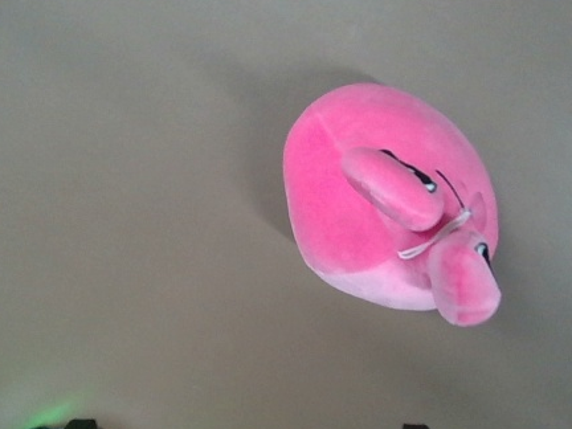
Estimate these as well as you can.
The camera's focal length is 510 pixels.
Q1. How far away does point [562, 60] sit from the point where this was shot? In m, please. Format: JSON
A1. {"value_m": 0.400}

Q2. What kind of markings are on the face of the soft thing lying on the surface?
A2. It has dark, eye-like markings with white highlights and a thin black line.

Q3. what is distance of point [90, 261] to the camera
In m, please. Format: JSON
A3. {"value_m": 0.520}

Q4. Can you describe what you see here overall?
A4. A round, bright pink plush toy with a paler patch and some black and white face details rests on a plain grey-beige surface. The rest of the surface is mostly empty, with a faint green glow in the bottom left corner and small dark tips showing along the bottom edge.

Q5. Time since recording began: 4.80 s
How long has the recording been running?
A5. The recording has been running for 4.80 s.

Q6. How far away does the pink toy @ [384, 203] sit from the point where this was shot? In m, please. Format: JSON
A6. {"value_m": 0.270}

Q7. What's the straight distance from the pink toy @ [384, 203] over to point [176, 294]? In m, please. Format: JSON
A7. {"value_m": 0.303}

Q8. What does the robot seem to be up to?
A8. Possibly approaching a plush toy to grasp it.

